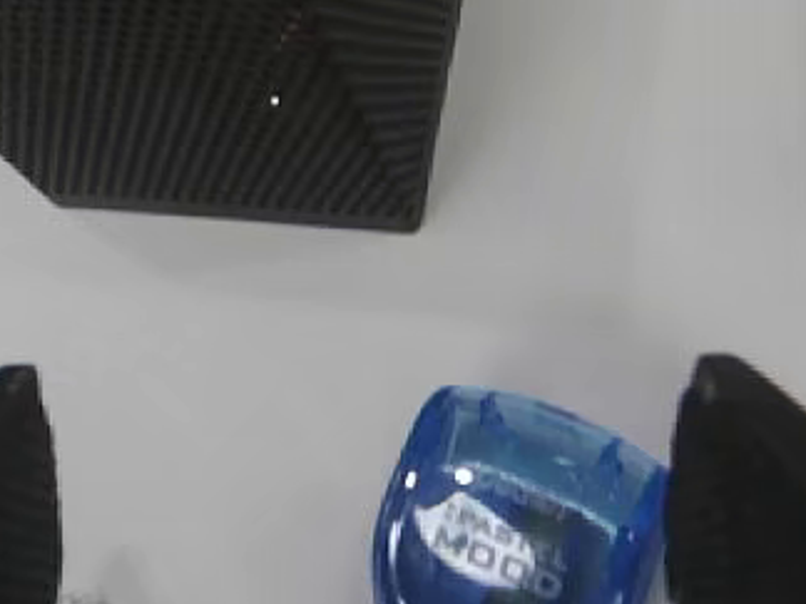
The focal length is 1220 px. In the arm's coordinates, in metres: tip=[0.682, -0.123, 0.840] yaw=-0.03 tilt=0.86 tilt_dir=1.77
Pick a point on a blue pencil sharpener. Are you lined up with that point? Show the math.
Blue pencil sharpener: at (523, 582)
Going straight down, the gripper lands at: (450, 473)
Gap right in the image: about 0.009 m
Gap up in the image: about -0.015 m
Image right, in the arm's axes = (cos(yaw), sin(yaw)) = (cos(-0.03), sin(-0.03)) = (1.000, -0.030)
Image up, in the arm's axes = (-sin(yaw), cos(yaw)) = (0.030, 1.000)
Move = gap right * image right + gap up * image up = 0.009 * (1.000, -0.030) + (-0.015) * (0.030, 1.000) = (0.009, -0.015) m
Goal = tip + move = (0.682, -0.123) + (0.009, -0.015) = (0.691, -0.138) m
Length of the move = sqrt(0.009^2 + (-0.015)^2) = 0.017 m
Lined up (within 0.02 m)? 0.017 < 0.02, so yes
